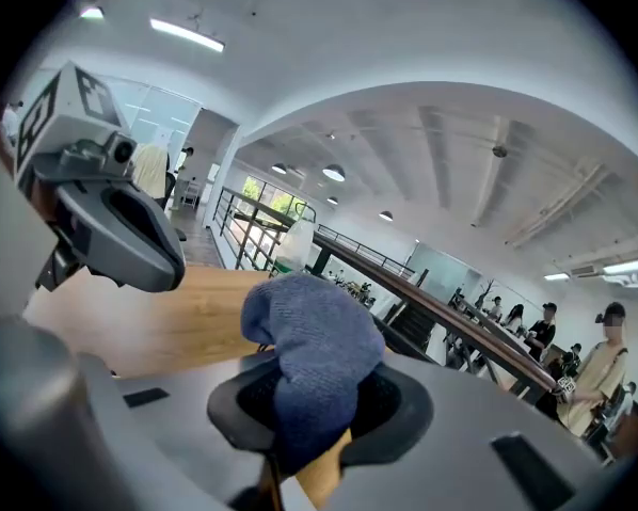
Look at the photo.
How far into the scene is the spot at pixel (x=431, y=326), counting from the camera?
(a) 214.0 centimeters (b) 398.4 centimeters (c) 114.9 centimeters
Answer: b
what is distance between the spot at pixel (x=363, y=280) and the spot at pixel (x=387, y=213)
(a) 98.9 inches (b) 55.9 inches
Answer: a
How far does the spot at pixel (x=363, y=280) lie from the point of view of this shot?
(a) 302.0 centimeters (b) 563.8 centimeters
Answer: b
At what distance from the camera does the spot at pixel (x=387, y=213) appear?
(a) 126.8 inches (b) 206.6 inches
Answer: b
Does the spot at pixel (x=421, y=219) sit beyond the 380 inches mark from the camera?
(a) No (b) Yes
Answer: a
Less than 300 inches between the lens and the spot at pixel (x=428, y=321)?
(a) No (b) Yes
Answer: b
